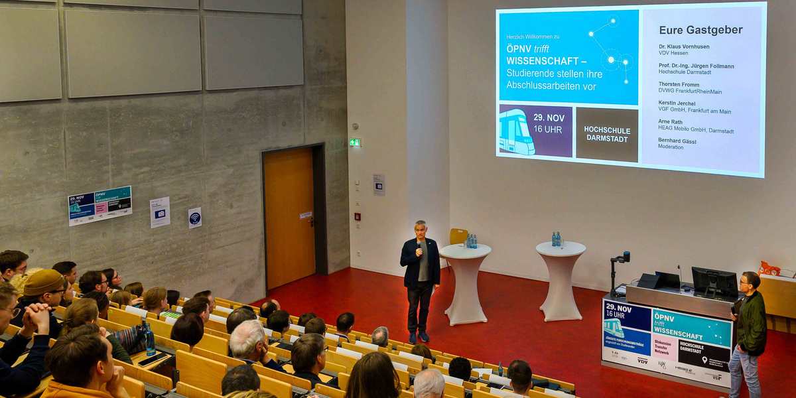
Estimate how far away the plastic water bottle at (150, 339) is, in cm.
494.9
